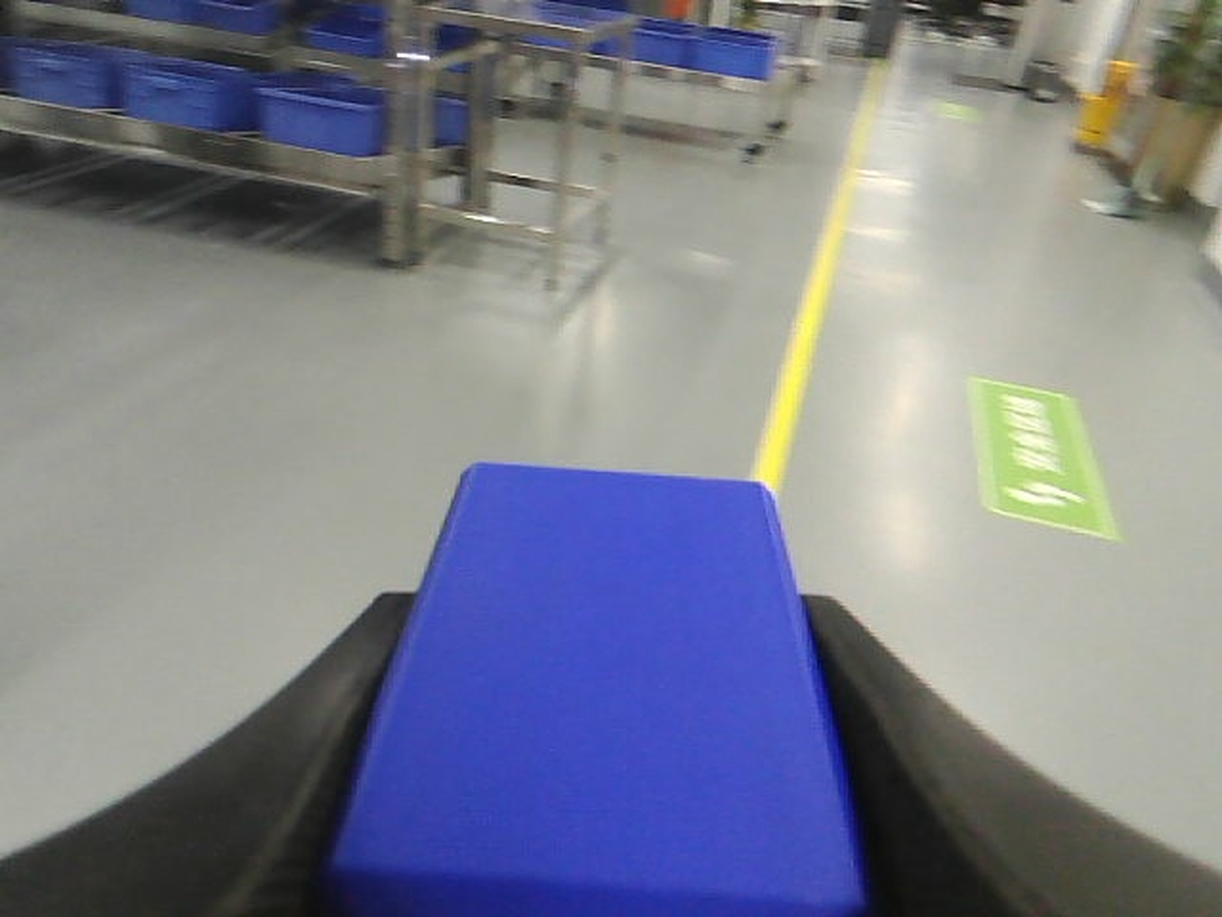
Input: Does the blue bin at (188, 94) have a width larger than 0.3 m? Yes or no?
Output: no
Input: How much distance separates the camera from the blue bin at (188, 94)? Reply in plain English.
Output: Along the camera's viewing axis, the blue bin at (188, 94) is 2.84 m out.
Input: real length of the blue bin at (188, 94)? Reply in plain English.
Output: Tip to tip, the blue bin at (188, 94) measures about 0.37 m.
